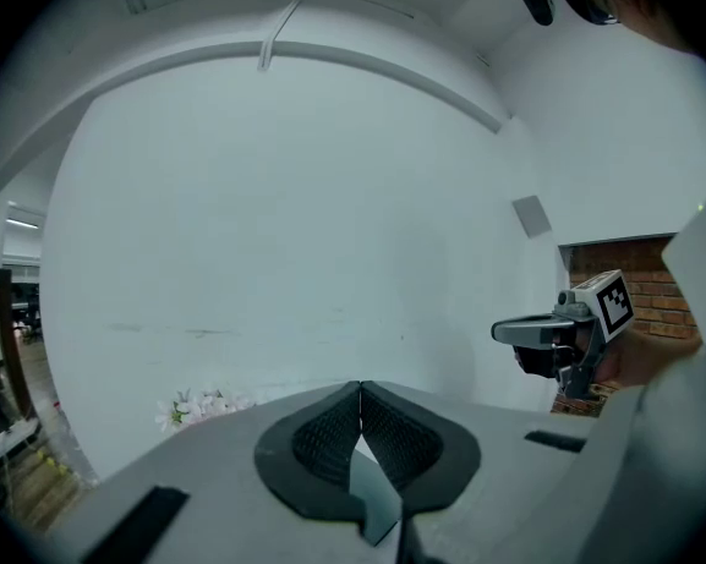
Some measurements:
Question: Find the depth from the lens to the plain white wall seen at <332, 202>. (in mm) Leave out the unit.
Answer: 518

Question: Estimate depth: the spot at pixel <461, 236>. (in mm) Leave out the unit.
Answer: 648

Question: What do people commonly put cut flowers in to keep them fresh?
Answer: A vase of water

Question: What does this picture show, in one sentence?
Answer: It is a wide-angle view from a gripper with dark, textured fingers facing a large white wall, with another handheld device carrying a black-and-white marker on the right.

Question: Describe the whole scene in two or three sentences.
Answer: A gripper's dark fingers point toward a big, mostly bare white wall, with some pale pink and white flowers peeking up at the lower left. On the right, a hand holds a device with a square black-and-white marker, in front of a patch of brick. At the far left, an opening leads to another area with a ceiling light and a wooden-looking floor.

